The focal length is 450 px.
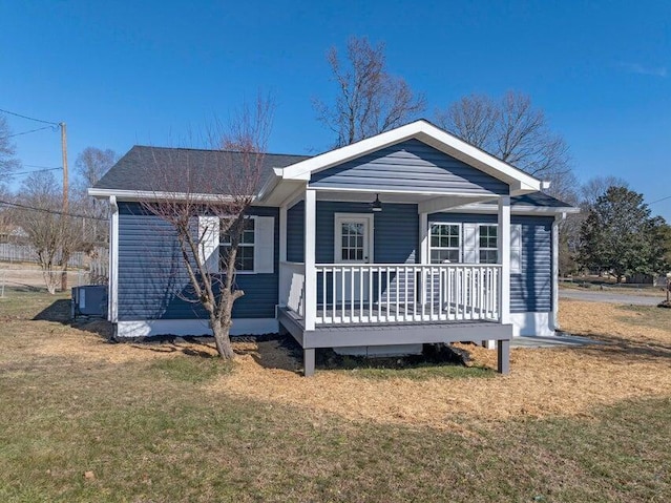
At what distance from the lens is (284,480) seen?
11.1 feet

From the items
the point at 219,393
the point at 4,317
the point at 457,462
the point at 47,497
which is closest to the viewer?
the point at 47,497

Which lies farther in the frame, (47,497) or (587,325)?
(587,325)

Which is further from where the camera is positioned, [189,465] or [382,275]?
[382,275]

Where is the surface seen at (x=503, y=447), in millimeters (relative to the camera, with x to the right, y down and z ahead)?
(1534, 1792, 4092)

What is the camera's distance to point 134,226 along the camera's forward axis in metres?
8.93

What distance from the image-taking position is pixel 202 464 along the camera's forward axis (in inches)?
142

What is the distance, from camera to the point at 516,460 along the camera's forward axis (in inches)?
150

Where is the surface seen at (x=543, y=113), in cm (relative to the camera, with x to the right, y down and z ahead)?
(1259, -833, 2712)

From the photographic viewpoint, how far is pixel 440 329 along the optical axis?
7.03m

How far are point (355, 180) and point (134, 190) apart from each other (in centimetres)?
445

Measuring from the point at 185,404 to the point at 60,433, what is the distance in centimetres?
129

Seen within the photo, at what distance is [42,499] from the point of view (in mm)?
3047

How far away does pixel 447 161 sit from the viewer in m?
7.20

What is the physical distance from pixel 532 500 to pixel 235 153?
8326mm

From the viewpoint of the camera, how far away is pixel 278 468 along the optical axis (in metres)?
3.58

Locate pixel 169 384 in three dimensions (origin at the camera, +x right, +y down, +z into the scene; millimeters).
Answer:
(-2249, 1807, 6081)

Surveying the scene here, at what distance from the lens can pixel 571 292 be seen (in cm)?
2677

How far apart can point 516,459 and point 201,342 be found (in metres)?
6.67

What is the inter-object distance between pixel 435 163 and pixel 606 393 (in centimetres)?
406

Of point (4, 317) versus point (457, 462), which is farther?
point (4, 317)

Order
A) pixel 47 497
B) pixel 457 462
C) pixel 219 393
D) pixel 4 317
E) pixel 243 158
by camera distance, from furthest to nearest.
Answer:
pixel 4 317
pixel 243 158
pixel 219 393
pixel 457 462
pixel 47 497

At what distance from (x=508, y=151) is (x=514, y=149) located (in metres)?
0.39
